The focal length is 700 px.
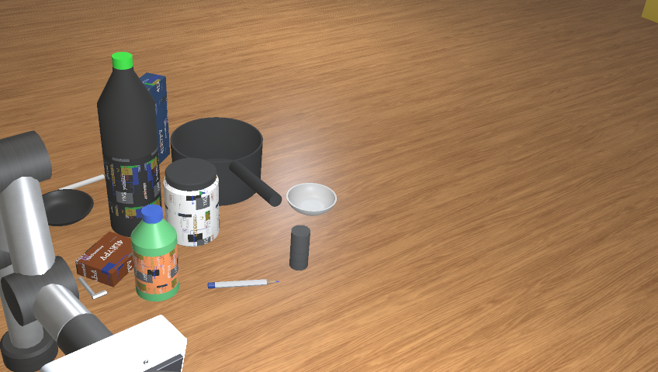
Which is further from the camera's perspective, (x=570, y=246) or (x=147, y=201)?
(x=570, y=246)

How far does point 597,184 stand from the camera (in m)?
1.449

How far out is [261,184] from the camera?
1.141 m

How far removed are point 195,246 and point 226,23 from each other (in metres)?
1.054

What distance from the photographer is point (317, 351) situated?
1.003 metres

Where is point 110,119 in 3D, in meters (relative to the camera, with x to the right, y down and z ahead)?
(-0.333, -0.101, 1.067)

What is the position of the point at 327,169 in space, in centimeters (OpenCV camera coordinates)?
(-0.4, -3.4, 141.8)

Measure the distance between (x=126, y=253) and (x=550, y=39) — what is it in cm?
154.5

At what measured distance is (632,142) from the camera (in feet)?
5.317

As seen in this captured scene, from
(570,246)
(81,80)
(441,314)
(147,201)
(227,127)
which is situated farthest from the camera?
(81,80)

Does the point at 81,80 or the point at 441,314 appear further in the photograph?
the point at 81,80

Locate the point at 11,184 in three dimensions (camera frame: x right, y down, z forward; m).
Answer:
(-0.314, -0.002, 0.693)

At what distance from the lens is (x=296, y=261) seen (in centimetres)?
113.8

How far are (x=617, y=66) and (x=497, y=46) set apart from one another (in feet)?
1.117

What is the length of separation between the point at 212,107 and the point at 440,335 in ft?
2.670

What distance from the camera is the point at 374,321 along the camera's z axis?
3.489 feet

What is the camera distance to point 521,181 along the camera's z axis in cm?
143.6

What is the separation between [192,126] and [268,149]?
183 mm

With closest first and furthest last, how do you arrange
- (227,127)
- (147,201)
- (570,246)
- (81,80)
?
(147,201)
(570,246)
(227,127)
(81,80)

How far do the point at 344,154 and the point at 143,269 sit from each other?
570mm

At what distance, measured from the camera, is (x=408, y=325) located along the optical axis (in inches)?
41.77

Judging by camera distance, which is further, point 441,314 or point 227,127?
point 227,127

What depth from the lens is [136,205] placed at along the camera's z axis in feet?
3.788
